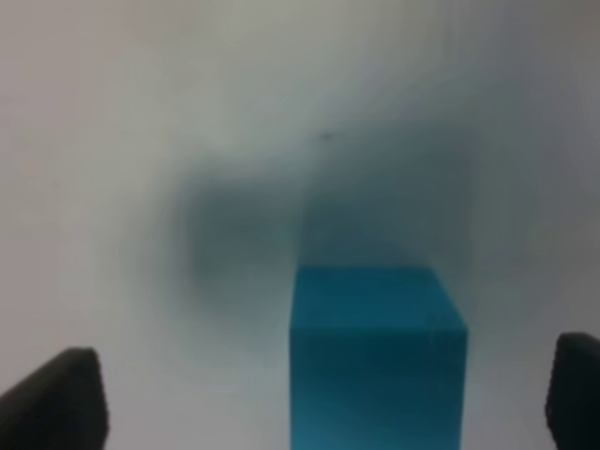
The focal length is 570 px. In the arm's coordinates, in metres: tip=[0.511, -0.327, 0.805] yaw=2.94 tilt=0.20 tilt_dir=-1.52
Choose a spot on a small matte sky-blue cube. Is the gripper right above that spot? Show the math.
Small matte sky-blue cube: pixel (376, 356)
Where the gripper would land: (313, 351)
Offset right in the image ≈ 0.015 m
Offset up in the image ≈ -0.001 m
Image right, in the arm's axes = (cos(yaw), sin(yaw)) = (cos(2.94), sin(2.94)) = (-0.980, 0.200)
Image up, in the arm's axes = (-sin(yaw), cos(yaw)) = (-0.200, -0.980)
Move = offset right * image right + offset up * image up = 0.015 * (-0.980, 0.200) + (-0.001) * (-0.200, -0.980) = (-0.014, 0.004) m
New position = tip + move = (0.511, -0.327) + (-0.014, 0.004) = (0.497, -0.323) m
Length of the move = sqrt((-0.014)^2 + 0.004^2) = 0.015 m
Lined up (within 0.02 m)? 0.015 < 0.02, so yes
